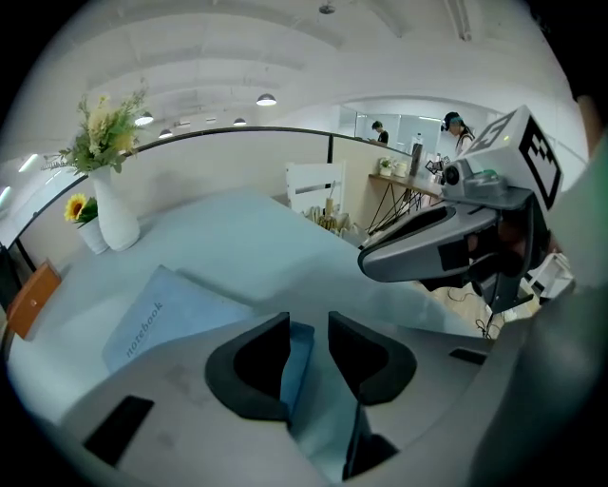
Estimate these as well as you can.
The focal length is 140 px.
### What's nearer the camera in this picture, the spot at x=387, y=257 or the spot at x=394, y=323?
spot at x=387, y=257

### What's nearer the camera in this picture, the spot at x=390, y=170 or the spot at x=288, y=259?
spot at x=288, y=259

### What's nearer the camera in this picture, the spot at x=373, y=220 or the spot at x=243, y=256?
spot at x=243, y=256

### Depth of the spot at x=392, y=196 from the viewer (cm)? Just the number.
148.0

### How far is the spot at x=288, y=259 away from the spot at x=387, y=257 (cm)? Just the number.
14.4

